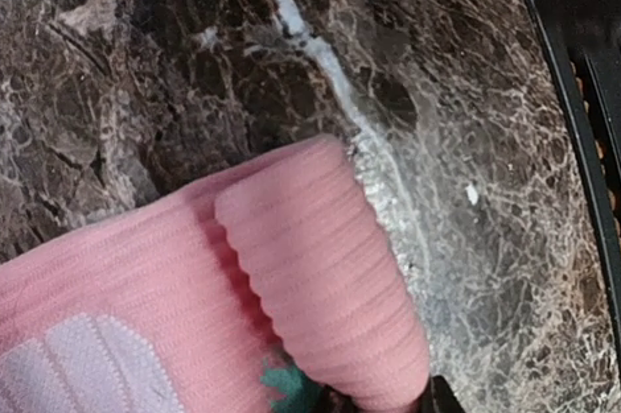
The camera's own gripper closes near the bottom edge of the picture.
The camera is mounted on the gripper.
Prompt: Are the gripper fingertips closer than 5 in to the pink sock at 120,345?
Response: yes

